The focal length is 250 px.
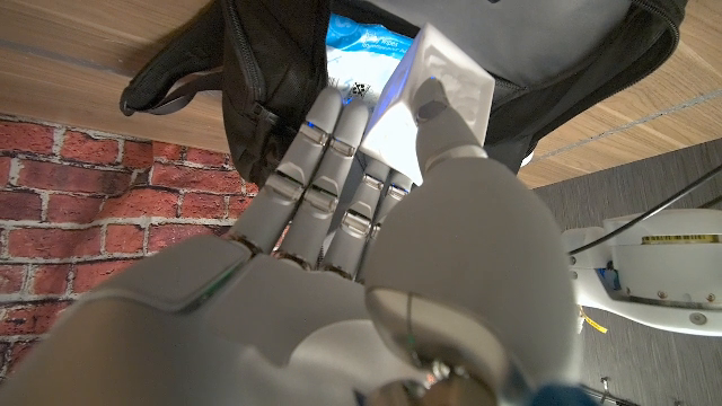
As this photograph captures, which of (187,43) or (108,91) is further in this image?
(108,91)

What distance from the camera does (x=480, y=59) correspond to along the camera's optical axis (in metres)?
0.262

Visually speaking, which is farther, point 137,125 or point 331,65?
point 137,125

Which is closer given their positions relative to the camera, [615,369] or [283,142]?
[283,142]

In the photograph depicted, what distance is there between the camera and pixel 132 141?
0.607 metres

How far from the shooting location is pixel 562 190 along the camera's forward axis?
180.5cm

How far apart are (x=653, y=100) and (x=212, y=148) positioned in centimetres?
88.3

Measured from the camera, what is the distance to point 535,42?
0.221m

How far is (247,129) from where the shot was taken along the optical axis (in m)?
0.276

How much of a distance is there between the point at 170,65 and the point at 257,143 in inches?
7.22

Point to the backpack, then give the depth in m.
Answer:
(271,68), 0.198 m

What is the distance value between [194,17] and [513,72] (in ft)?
1.214

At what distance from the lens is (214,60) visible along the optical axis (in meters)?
0.335

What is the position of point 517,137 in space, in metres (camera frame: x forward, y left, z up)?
(0.292, -0.177, 0.080)

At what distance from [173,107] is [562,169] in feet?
2.883

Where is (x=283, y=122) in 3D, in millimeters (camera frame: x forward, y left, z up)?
(246, 80, 81)

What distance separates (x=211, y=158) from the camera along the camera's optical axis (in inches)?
25.19

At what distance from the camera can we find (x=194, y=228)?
0.578m
